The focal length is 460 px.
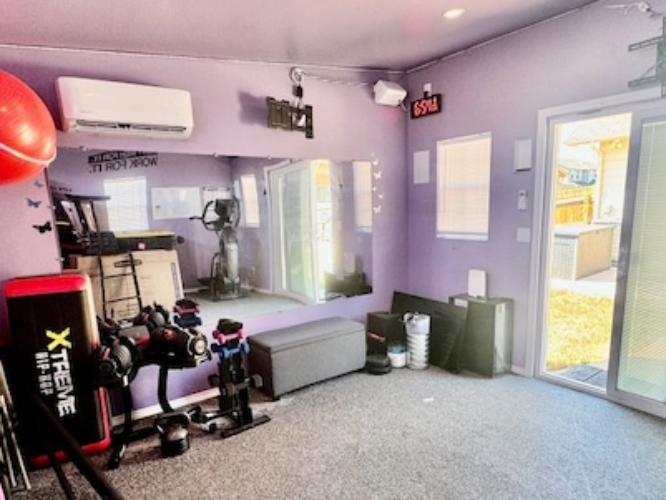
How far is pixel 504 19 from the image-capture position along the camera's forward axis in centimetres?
301

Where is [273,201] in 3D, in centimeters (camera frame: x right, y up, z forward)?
(-47, 37, 374)

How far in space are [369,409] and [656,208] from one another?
2.21 metres

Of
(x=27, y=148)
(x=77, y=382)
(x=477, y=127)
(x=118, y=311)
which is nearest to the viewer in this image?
(x=27, y=148)

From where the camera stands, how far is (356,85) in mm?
4012

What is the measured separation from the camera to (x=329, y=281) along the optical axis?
4.06 meters

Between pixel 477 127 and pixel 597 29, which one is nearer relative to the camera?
pixel 597 29

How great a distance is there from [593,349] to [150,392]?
366cm

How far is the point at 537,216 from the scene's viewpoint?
129 inches

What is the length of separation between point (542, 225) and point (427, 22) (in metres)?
1.58

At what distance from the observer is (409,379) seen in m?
3.55

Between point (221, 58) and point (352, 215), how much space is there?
1.61m

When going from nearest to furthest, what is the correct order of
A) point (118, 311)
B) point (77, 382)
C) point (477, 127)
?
point (77, 382) → point (118, 311) → point (477, 127)

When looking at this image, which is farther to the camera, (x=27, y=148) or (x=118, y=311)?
(x=118, y=311)

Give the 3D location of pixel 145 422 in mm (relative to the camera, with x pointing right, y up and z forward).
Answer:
(-1263, -1180, 3073)

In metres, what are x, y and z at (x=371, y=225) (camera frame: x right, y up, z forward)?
(0.36, 0.21, 4.18)

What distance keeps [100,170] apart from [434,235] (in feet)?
8.70

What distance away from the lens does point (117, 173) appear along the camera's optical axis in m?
3.08

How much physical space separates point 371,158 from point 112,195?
210 cm

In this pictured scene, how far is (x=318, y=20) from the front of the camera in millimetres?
2810

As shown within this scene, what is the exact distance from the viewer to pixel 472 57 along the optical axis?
3.62 meters

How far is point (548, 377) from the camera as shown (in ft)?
11.0

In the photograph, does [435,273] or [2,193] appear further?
[435,273]
